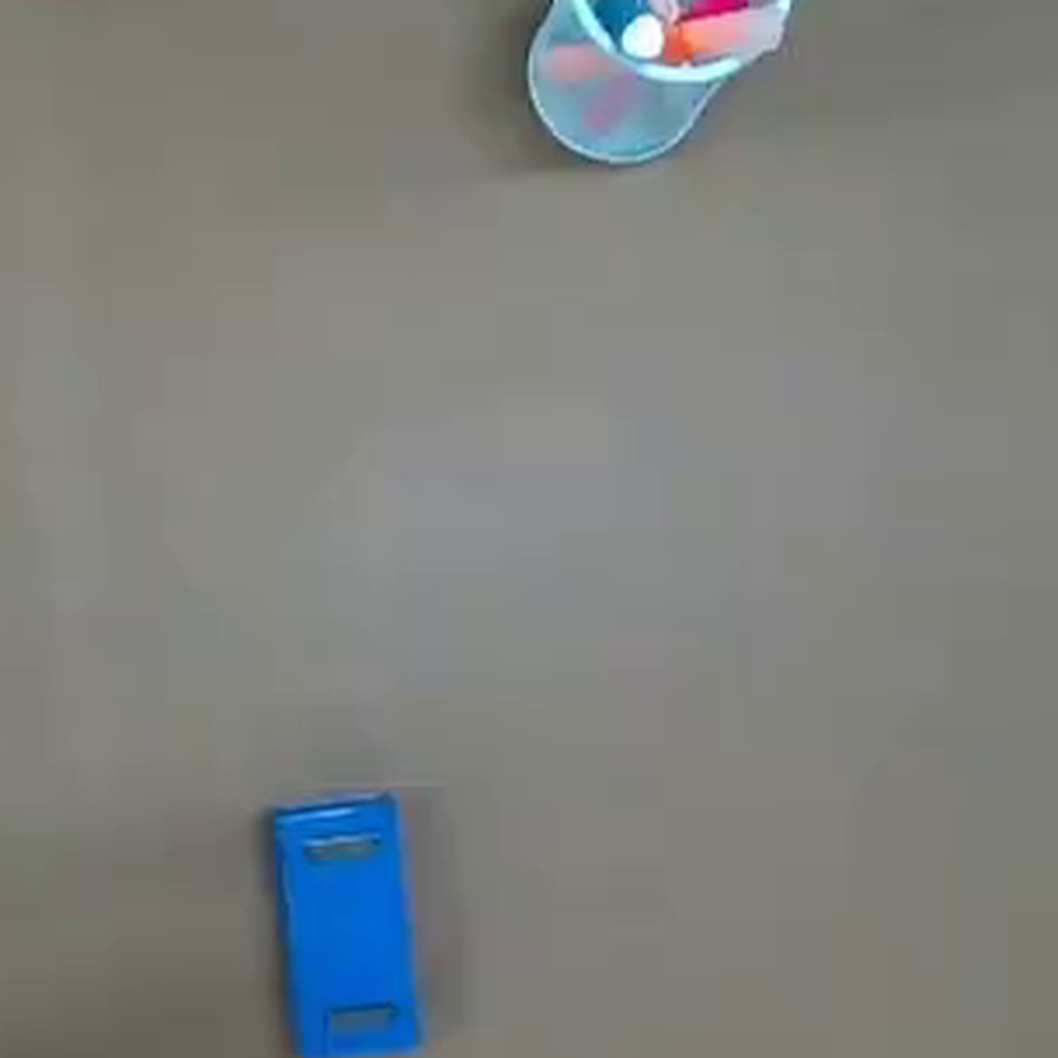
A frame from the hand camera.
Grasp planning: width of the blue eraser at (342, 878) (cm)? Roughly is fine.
5 cm.
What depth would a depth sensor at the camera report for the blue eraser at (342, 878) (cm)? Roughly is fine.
57 cm.
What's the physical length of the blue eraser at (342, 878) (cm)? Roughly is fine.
11 cm.
